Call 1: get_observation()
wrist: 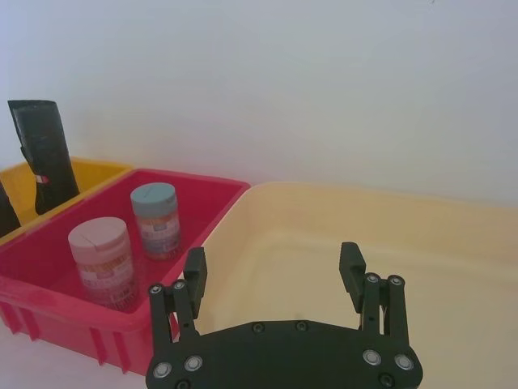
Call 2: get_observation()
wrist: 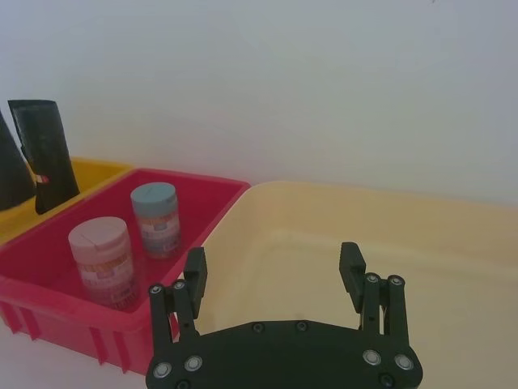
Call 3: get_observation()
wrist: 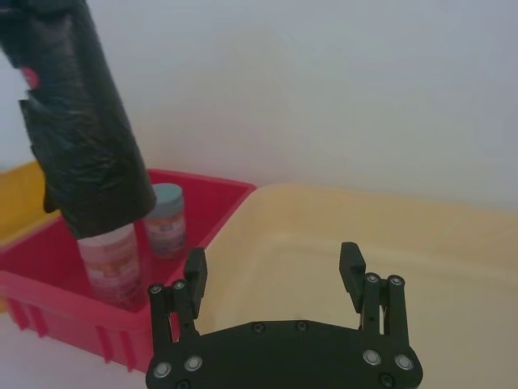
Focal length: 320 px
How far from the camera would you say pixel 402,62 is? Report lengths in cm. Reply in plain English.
Estimated at 33 centimeters.
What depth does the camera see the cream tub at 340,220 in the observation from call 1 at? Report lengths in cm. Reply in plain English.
Approximately 40 centimeters.
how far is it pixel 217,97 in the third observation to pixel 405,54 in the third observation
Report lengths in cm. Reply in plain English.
I'd say 23 centimeters.
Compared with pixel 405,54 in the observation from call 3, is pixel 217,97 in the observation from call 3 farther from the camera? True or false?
true
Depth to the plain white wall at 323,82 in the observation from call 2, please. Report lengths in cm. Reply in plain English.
The depth is 37 centimeters.
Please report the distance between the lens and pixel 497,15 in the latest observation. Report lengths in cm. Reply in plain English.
Looks like 28 centimeters.
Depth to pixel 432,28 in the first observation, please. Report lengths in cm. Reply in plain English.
Roughly 30 centimeters.
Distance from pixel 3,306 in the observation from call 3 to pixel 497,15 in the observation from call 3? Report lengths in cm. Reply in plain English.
Around 54 centimeters.
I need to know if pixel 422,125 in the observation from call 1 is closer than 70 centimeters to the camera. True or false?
true
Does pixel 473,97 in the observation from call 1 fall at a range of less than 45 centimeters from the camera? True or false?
true
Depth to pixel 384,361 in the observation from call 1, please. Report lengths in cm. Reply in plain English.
Looks like 10 centimeters.
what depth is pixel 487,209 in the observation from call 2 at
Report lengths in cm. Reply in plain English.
I'd say 34 centimeters.
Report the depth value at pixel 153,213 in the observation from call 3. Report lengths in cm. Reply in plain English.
It's roughly 35 centimeters from the lens.
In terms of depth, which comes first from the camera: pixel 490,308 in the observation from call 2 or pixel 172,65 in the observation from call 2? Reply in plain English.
Pixel 490,308 in the observation from call 2 is closer to the camera.
